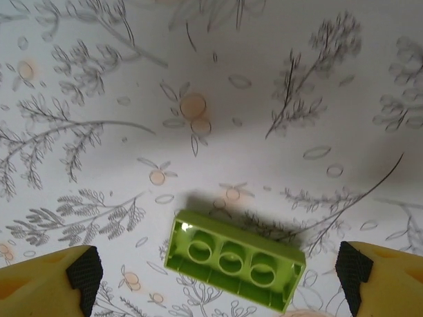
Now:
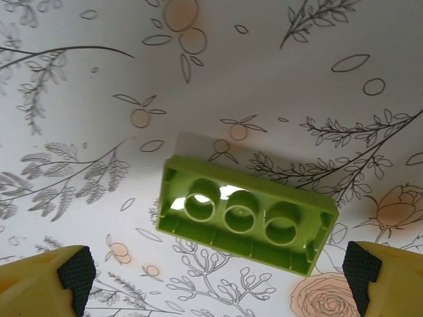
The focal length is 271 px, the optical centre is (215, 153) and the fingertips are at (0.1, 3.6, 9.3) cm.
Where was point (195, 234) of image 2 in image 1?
[195, 272]
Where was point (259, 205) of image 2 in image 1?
[246, 254]
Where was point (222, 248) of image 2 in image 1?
[216, 285]
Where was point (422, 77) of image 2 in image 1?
[369, 167]
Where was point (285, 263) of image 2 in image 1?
[265, 300]
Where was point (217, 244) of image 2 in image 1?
[212, 281]
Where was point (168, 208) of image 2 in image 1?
[175, 250]
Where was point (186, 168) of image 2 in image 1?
[190, 222]
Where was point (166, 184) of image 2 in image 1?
[175, 233]
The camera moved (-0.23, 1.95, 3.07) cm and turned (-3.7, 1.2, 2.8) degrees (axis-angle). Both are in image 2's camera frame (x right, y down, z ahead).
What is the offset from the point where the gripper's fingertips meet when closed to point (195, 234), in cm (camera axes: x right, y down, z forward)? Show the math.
Same point in image 1: (195, 272)
Lens distortion: small
Corrected for the turn = (195, 272) rotated by (3.7, -1.2, -2.8) degrees = (195, 253)
Parallax in y = 253 − 234 = 19 px
Pixels from centre = 253 − 153 = 100 px
Depth = (focal length × move down − pixels from centre × move ahead) ÷ parallax = (271 × 1.95 − 100 × 3.07) ÷ 19 = (528.45 − 307) ÷ 19 = 221.45 ÷ 19 = 11.7 cm
Right of the camera = (x − centre x) × depth ÷ focal length = (195 − 215) × 11.7 ÷ 271 = -0.9 cm
Down from the camera = (y − centre y) × depth ÷ focal length = (234 − 153) × 11.7 ÷ 271 = 3.5 cm
From the fingertips = (right, down, depth) − fingertips = (-0.9, 3.5, 11.7) − (0.1, 3.6, 9.3) = (-1.0, -0.1, 2.4) cm
Would closing now pinch that exact spot? no
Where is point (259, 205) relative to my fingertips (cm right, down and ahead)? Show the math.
Same point in image 1: (246, 254)
Lens distortion: small
Corrected for the turn = (246, 254) rotated by (3.7, -1.2, -2.8) degrees = (244, 233)
Parallax in y = 233 − 205 = 28 px
Pixels from centre = 233 − 153 = 80 px
Depth = (focal length × move down − pixels from centre × move ahead) ÷ parallax = (271 × 1.95 − 80 × 3.07) ÷ 28 = (528.45 − 245.6) ÷ 28 = 282.85 ÷ 28 = 10.1 cm
Right of the camera = (x − centre x) × depth ÷ focal length = (259 − 215) × 10.1 ÷ 271 = 1.6 cm
Down from the camera = (y − centre y) × depth ÷ focal length = (205 − 153) × 10.1 ÷ 271 = 1.9 cm
From the fingertips = (right, down, depth) − fingertips = (1.6, 1.9, 10.1) − (0.1, 3.6, 9.3) = (1.5, -1.7, 0.8) cm
Would closing now pinch that exact spot? maybe
